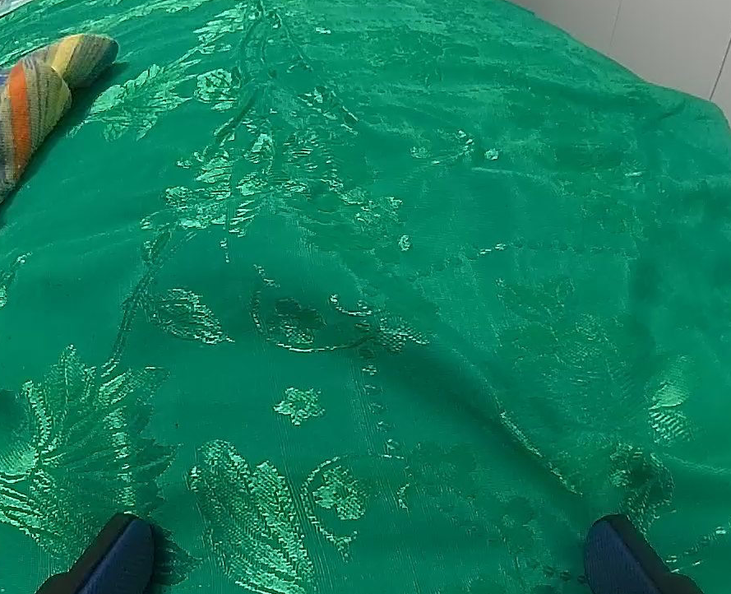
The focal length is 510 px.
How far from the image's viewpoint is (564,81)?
248 mm

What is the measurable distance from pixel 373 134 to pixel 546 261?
0.093m

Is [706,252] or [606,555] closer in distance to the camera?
[606,555]

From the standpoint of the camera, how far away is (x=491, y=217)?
173 mm

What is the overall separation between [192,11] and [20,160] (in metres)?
0.237

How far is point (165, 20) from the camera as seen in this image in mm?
357

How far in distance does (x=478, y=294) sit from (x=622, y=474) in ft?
0.223

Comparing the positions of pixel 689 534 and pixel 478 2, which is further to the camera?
pixel 478 2

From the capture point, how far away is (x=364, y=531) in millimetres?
110

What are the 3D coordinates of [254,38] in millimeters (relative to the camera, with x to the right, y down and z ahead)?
(-71, -171, 298)

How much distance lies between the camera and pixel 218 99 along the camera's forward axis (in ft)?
0.777

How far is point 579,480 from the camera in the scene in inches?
4.50

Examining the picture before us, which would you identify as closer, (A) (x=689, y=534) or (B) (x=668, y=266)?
(A) (x=689, y=534)

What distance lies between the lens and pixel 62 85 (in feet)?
0.761

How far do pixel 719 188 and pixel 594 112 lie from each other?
75 millimetres

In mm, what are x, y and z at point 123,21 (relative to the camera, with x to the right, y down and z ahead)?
(-213, -256, 375)

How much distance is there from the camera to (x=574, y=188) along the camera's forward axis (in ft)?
0.610
